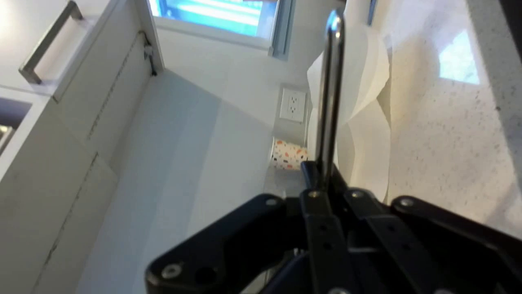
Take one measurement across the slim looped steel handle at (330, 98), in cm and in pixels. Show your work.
Actual span: about 1.0 cm
Edge pixels: (319, 97), (340, 99)
Span in pixels = sqrt((340 - 319)^2 + (99 - 97)^2) = 21 px
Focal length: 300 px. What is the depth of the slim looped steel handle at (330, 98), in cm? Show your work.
Distance = focal length * actual span / span in pixels = 300 * 1.0 / 21 = 14.3 cm
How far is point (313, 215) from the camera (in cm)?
10.4
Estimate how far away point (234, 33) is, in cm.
110.6
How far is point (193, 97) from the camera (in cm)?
94.6
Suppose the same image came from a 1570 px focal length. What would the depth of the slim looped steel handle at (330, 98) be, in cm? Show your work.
Distance = focal length * actual span / span in pixels = 1570 * 1.0 / 21 = 74.8 cm
